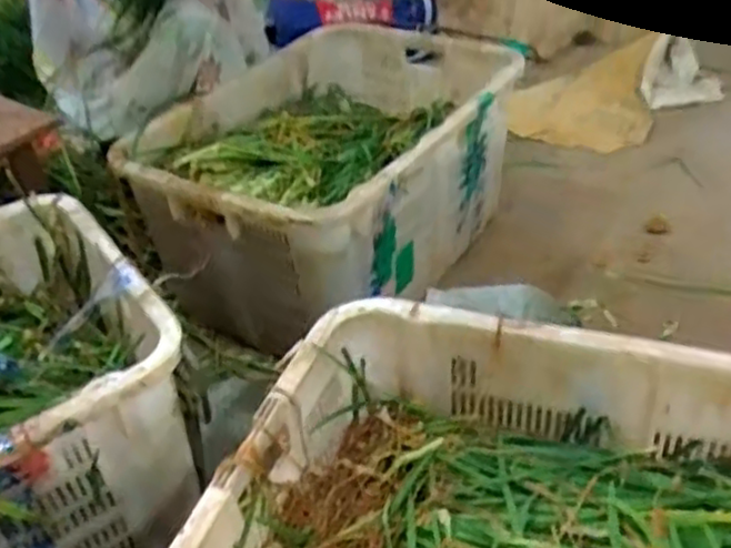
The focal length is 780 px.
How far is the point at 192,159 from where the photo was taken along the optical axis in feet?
4.258

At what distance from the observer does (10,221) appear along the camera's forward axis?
123.2cm

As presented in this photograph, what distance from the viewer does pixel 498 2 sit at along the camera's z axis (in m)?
2.144

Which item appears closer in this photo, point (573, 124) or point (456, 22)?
point (573, 124)

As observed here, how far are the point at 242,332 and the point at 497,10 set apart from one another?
1267 mm

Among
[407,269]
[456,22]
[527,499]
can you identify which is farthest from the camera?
[456,22]

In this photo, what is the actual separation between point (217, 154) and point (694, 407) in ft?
2.768

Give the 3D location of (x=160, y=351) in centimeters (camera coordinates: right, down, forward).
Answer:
(-23.0, 8.7, 87.3)

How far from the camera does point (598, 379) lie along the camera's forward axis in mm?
830

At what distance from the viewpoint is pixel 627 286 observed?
1477 mm

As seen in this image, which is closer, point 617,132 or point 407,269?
point 407,269

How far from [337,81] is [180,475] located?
1060 millimetres

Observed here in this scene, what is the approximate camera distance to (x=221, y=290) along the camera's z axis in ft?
4.518

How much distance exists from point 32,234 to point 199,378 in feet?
1.226

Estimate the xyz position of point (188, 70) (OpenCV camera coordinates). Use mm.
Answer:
(-356, -410, 1561)

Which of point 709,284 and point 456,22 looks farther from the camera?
point 456,22

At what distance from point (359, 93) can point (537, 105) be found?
553mm

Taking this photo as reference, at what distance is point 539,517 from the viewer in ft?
2.517

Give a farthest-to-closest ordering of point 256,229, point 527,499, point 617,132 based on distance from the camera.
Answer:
point 617,132
point 256,229
point 527,499

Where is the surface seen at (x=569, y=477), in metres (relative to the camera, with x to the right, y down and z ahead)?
(0.212, 0.212, 0.810)

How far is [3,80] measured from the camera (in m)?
2.436

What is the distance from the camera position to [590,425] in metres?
0.869

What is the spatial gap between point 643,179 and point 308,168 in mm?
881
